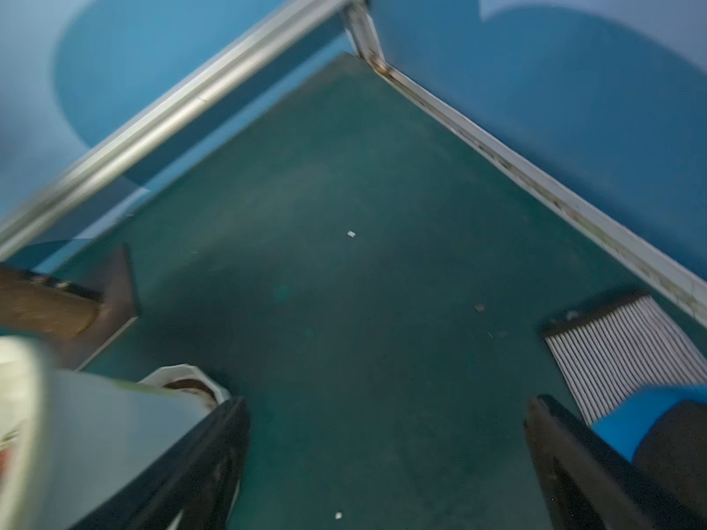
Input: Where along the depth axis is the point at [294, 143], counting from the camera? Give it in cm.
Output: 42.2 centimetres
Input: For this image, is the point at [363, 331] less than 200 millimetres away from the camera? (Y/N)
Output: N
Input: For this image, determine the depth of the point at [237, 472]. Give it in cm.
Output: 9.4 centimetres
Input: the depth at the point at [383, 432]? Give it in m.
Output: 0.227 metres
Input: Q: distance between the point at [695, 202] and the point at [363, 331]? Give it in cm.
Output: 25.7 centimetres
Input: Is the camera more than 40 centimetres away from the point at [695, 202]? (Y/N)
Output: N
